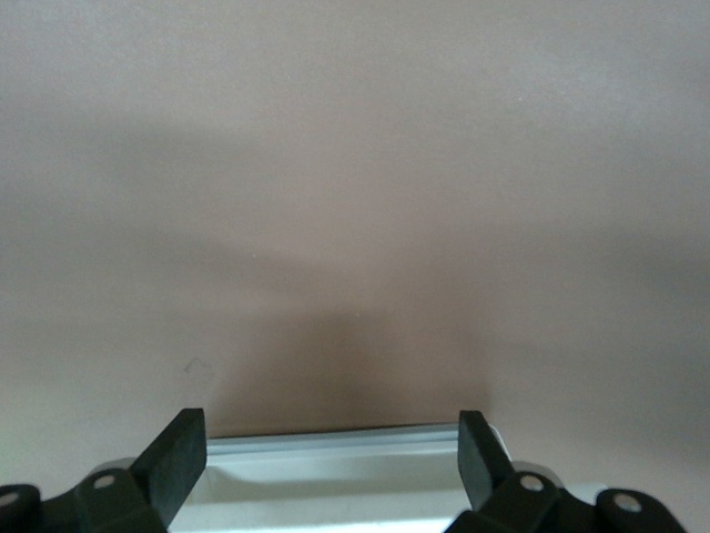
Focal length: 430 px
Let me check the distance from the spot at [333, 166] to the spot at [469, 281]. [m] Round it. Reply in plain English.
The 3D distance between the spot at [333, 166] and the spot at [469, 281] comes to 0.14 m.

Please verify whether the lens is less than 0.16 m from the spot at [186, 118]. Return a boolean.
false

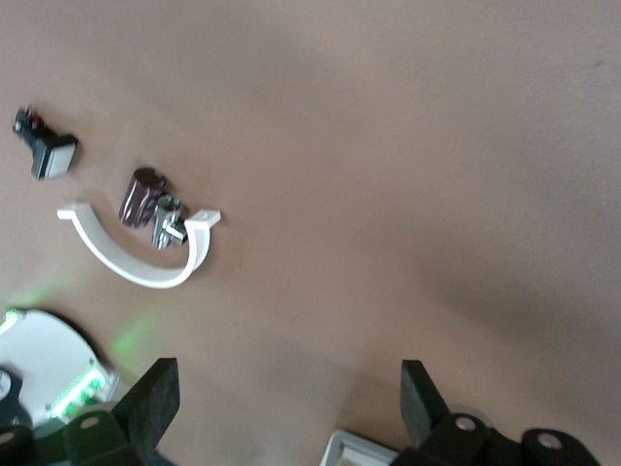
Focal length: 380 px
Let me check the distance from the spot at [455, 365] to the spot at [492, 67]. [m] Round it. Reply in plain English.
The 3D distance between the spot at [455, 365] and the spot at [492, 67] comes to 0.27 m.

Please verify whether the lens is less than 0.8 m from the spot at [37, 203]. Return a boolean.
true

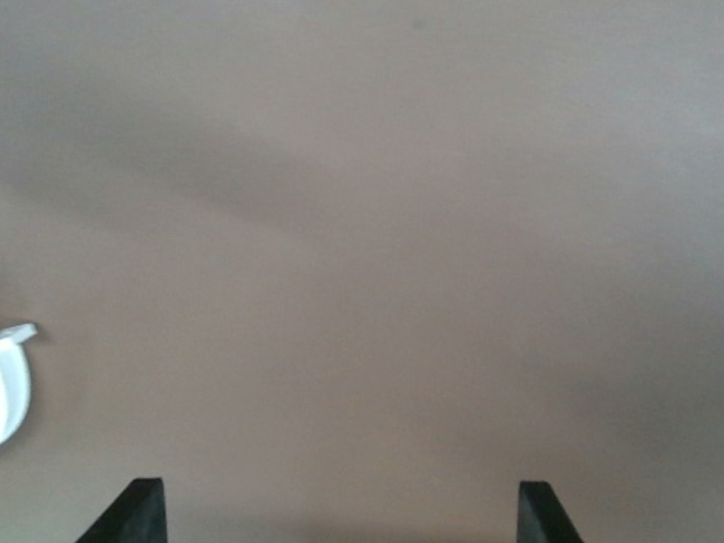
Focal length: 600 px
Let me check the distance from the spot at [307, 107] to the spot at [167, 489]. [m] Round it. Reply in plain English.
The 3D distance between the spot at [307, 107] and the spot at [167, 489] comes to 0.29 m.

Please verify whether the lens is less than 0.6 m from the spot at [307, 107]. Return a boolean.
true

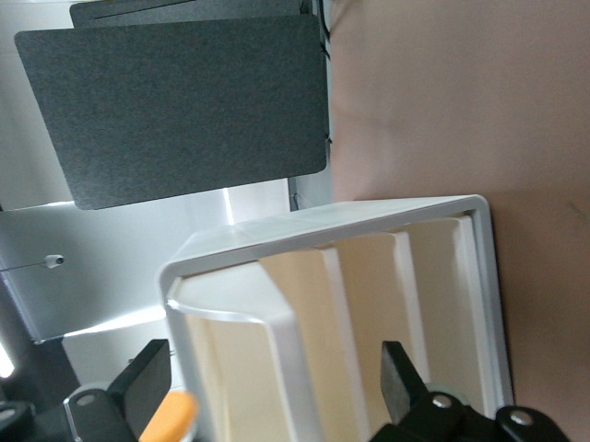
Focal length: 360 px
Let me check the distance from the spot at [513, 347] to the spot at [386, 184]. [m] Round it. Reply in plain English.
The 3D distance between the spot at [513, 347] and the spot at [386, 184] comes to 0.27 m.

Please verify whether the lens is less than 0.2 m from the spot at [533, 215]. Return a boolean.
false

